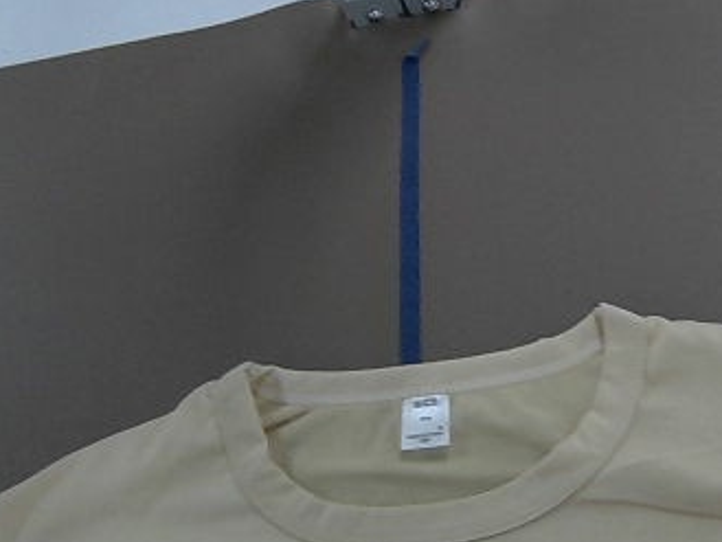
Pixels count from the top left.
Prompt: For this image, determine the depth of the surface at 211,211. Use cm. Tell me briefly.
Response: The z-distance from the camera to the surface at 211,211 is 53.9 cm.

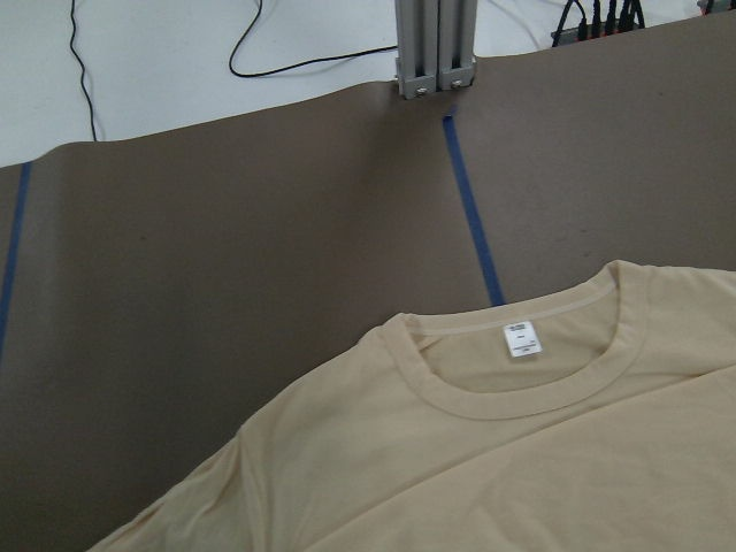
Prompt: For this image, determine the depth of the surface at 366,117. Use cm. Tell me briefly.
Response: The z-distance from the camera to the surface at 366,117 is 48.8 cm.

